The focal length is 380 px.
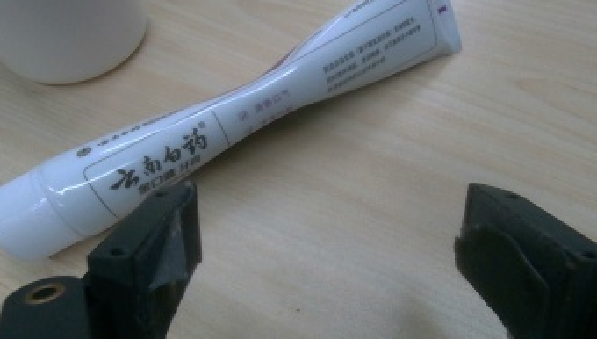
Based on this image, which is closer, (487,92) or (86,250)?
(86,250)

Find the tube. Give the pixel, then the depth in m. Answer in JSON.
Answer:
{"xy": [257, 100], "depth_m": 0.131}

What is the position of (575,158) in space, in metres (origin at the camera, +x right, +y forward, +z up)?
(0.110, 0.152, 0.004)

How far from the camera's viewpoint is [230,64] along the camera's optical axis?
0.18m

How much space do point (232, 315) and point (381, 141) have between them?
0.09 metres

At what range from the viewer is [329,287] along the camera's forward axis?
126mm

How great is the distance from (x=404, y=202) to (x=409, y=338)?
4.7 cm

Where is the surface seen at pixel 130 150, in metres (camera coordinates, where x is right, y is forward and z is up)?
(-0.054, 0.121, 0.006)

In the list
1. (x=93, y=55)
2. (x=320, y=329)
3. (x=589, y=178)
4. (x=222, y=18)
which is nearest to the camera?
(x=320, y=329)

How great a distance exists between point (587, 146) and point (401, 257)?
3.69 inches

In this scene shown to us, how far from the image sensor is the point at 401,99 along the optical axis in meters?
0.17

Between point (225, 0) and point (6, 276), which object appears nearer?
point (6, 276)

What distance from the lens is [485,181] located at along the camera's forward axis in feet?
0.48

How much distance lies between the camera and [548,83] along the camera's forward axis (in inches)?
6.84

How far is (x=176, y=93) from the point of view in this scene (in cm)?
17.4

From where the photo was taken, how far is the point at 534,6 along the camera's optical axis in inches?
8.01

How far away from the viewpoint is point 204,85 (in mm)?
177
